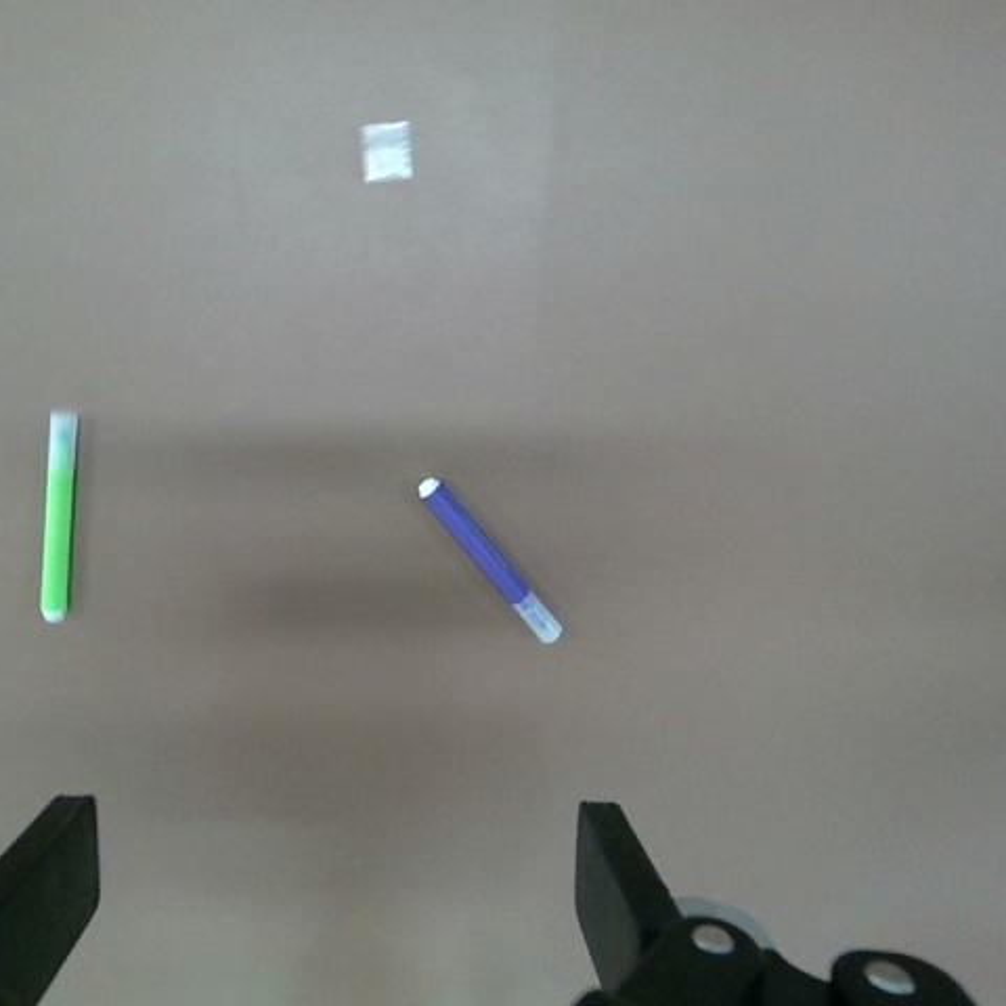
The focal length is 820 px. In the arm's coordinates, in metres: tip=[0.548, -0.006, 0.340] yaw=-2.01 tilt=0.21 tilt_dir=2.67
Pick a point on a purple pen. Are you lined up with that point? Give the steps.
Purple pen: at (434, 493)
Spot straight below the gripper: (376, 449)
Error right in the image ≈ 0.035 m
Error up in the image ≈ -0.027 m
Image right, in the arm's axes = (cos(yaw), sin(yaw)) = (cos(-2.01), sin(-2.01)) = (-0.425, -0.905)
Image up, in the arm's axes = (-sin(yaw), cos(yaw)) = (0.905, -0.425)
Move = error right · image right + error up · image up = 0.035 · (-0.425, -0.905) + (-0.027) · (0.905, -0.425) = (-0.039, -0.020) m
New position = tip + move = (0.548, -0.006) + (-0.039, -0.020) = (0.509, -0.026) m
Length of the move = √((-0.039)² + (-0.020)²) = 0.044 m
Lined up (within 0.02 m)? 0.044 ≥ 0.02, so no
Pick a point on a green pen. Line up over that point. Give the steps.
Green pen: at (57, 554)
Spot straight below the gripper: (376, 449)
Error right in the image ≈ -0.201 m
Error up in the image ≈ -0.059 m
Image right, in the arm's axes = (cos(yaw), sin(yaw)) = (cos(-2.01), sin(-2.01)) = (-0.425, -0.905)
Image up, in the arm's axes = (-sin(yaw), cos(yaw)) = (0.905, -0.425)
Move = error right · image right + error up · image up = -0.201 · (-0.425, -0.905) + (-0.059) · (0.905, -0.425) = (0.032, 0.207) m
New position = tip + move = (0.548, -0.006) + (0.032, 0.207) = (0.580, 0.201) m
Length of the move = √(0.032² + 0.207²) = 0.209 m
Lined up before moving (within 0.02 m)? 0.209 ≥ 0.02, so no
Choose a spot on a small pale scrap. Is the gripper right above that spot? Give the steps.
Small pale scrap: at (388, 147)
Spot straight below the gripper: (376, 449)
Error right in the image ≈ 0.012 m
Error up in the image ≈ 0.170 m
Image right, in the arm's axes = (cos(yaw), sin(yaw)) = (cos(-2.01), sin(-2.01)) = (-0.425, -0.905)
Image up, in the arm's axes = (-sin(yaw), cos(yaw)) = (0.905, -0.425)
Move = error right · image right + error up · image up = 0.012 · (-0.425, -0.905) + 0.170 · (0.905, -0.425) = (0.149, -0.083) m
New position = tip + move = (0.548, -0.006) + (0.149, -0.083) = (0.697, -0.089) m
Length of the move = √(0.149² + (-0.083)²) = 0.171 m
Lined up (within 0.02 m)? 0.171 ≥ 0.02, so no
